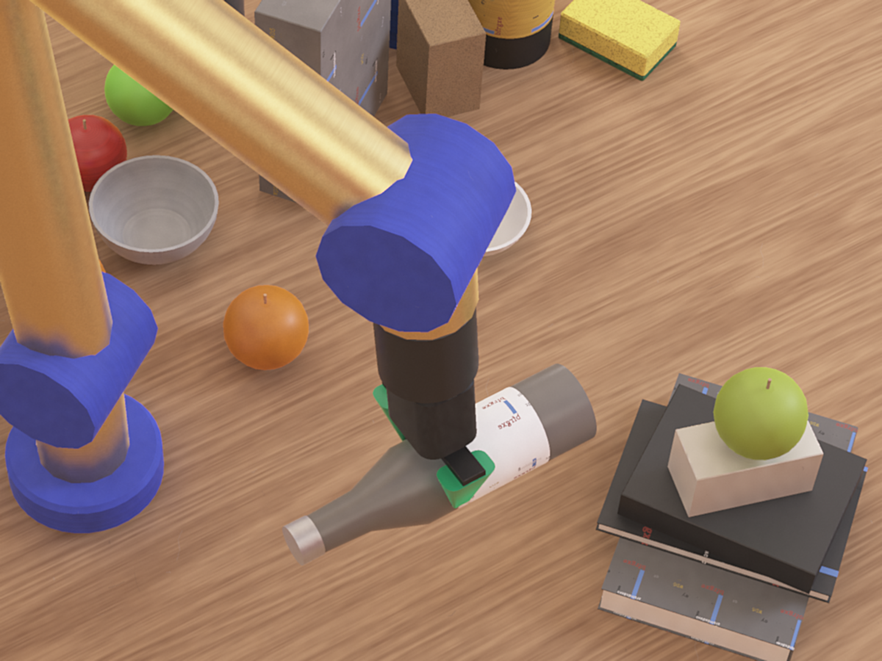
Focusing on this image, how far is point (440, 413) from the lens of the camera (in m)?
1.475

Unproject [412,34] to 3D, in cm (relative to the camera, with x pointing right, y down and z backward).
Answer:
(-2.5, -26.2, -198.0)

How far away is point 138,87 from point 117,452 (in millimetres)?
388

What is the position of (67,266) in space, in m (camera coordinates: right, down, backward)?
(-0.255, -0.043, -1.533)

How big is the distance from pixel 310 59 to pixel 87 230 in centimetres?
33.7

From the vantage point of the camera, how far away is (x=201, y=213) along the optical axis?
1918 mm

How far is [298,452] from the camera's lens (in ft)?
5.868

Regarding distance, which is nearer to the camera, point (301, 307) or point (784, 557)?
point (784, 557)

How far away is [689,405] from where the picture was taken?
1.750m

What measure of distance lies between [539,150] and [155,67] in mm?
735

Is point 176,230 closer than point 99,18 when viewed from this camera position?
No

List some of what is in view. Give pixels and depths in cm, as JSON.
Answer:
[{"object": "box", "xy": [441, 55], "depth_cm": 195.6}, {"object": "sponge", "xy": [620, 33], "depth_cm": 205.3}]

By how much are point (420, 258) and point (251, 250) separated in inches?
24.06

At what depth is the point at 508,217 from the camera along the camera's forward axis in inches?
76.44

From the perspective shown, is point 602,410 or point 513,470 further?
point 602,410

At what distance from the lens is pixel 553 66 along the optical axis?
2.069m

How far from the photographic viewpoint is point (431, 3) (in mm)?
1974

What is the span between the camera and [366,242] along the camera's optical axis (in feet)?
4.376
